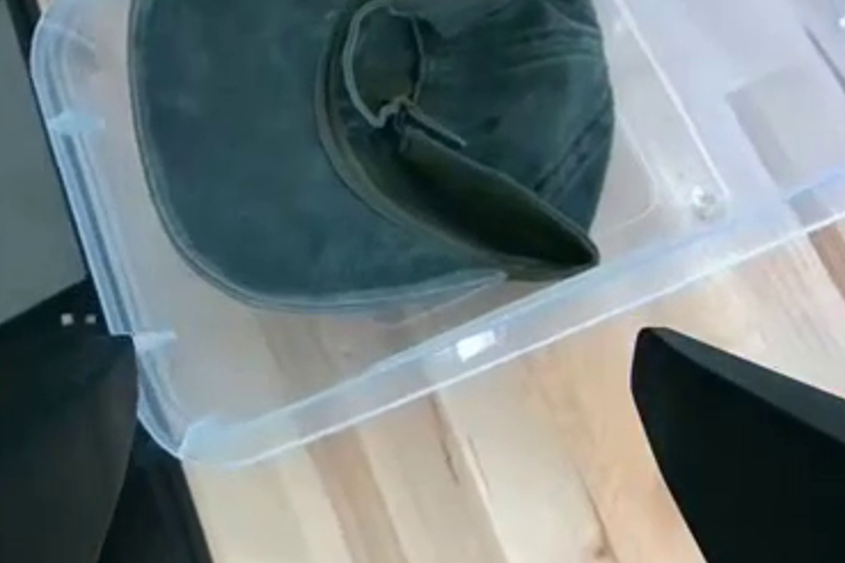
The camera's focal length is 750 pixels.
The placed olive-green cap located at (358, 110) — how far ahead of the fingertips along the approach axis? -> The placed olive-green cap located at (358, 110): 168 mm.
